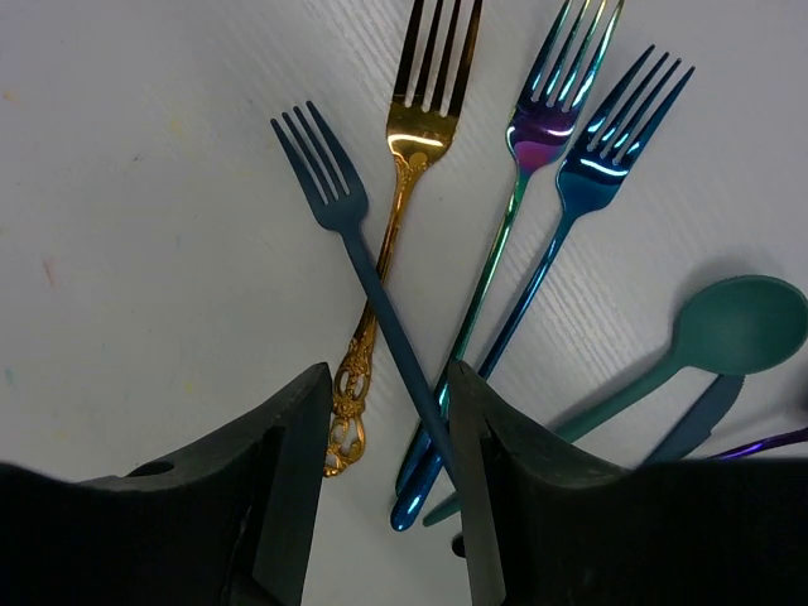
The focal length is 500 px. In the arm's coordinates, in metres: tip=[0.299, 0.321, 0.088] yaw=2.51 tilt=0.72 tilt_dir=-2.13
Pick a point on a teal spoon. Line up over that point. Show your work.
Teal spoon: at (745, 325)
Spot straight below the gripper: (403, 332)
Gap right in the picture ~ 0.131 m
Gap up in the picture ~ 0.003 m
Picture right, in the arm's axes = (cos(yaw), sin(yaw)) = (cos(2.51), sin(2.51)) = (-0.807, 0.590)
Picture up, in the arm's axes = (-sin(yaw), cos(yaw)) = (-0.590, -0.807)
Move = gap right * picture right + gap up * picture up = 0.131 * (-0.807, 0.590) + 0.003 * (-0.590, -0.807) = (-0.107, 0.075) m
New position = tip + move = (0.299, 0.321) + (-0.107, 0.075) = (0.192, 0.396) m
Distance to move = sqrt((-0.107)**2 + 0.075**2) = 0.131 m
Lined up before the move (within 0.02 m)? 0.131 >= 0.02, so no
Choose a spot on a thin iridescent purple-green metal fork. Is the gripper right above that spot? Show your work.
Thin iridescent purple-green metal fork: at (543, 123)
Spot straight below the gripper: (403, 332)
Gap right in the picture ~ 0.054 m
Gap up in the picture ~ 0.080 m
Picture right, in the arm's axes = (cos(yaw), sin(yaw)) = (cos(2.51), sin(2.51)) = (-0.807, 0.590)
Picture up, in the arm's axes = (-sin(yaw), cos(yaw)) = (-0.590, -0.807)
Move = gap right * picture right + gap up * picture up = 0.054 * (-0.807, 0.590) + 0.080 * (-0.590, -0.807) = (-0.091, -0.033) m
New position = tip + move = (0.299, 0.321) + (-0.091, -0.033) = (0.208, 0.288) m
Distance to move = sqrt((-0.091)**2 + (-0.033)**2) = 0.097 m
Lined up (within 0.02 m)? 0.097 >= 0.02, so no
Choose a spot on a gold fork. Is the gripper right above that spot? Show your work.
Gold fork: at (419, 133)
Spot straight below the gripper: (403, 332)
Gap right in the picture ~ 0.008 m
Gap up in the picture ~ 0.078 m
Picture right, in the arm's axes = (cos(yaw), sin(yaw)) = (cos(2.51), sin(2.51)) = (-0.807, 0.590)
Picture up, in the arm's axes = (-sin(yaw), cos(yaw)) = (-0.590, -0.807)
Move = gap right * picture right + gap up * picture up = 0.008 * (-0.807, 0.590) + 0.078 * (-0.590, -0.807) = (-0.052, -0.058) m
New position = tip + move = (0.299, 0.321) + (-0.052, -0.058) = (0.247, 0.263) m
Distance to move = sqrt((-0.052)**2 + (-0.058)**2) = 0.078 m
Lined up (within 0.02 m)? 0.078 >= 0.02, so no
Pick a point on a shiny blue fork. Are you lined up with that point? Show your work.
Shiny blue fork: at (599, 163)
Spot straight below the gripper: (403, 332)
Gap right in the picture ~ 0.075 m
Gap up in the picture ~ 0.065 m
Picture right, in the arm's axes = (cos(yaw), sin(yaw)) = (cos(2.51), sin(2.51)) = (-0.807, 0.590)
Picture up, in the arm's axes = (-sin(yaw), cos(yaw)) = (-0.590, -0.807)
Move = gap right * picture right + gap up * picture up = 0.075 * (-0.807, 0.590) + 0.065 * (-0.590, -0.807) = (-0.099, -0.008) m
New position = tip + move = (0.299, 0.321) + (-0.099, -0.008) = (0.200, 0.313) m
Distance to move = sqrt((-0.099)**2 + (-0.008)**2) = 0.099 m
Lined up (within 0.02 m)? 0.099 >= 0.02, so no
